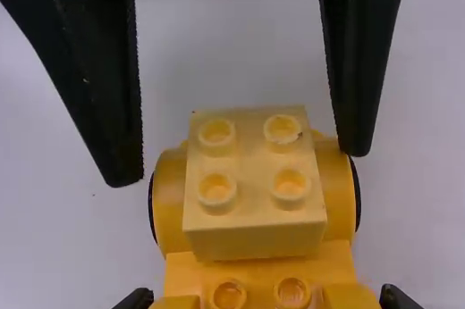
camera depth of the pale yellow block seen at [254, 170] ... 0.085 metres.
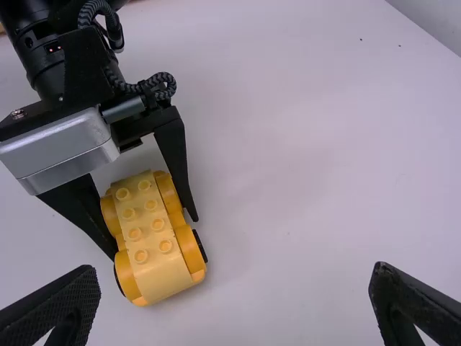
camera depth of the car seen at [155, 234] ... 0.191 metres.
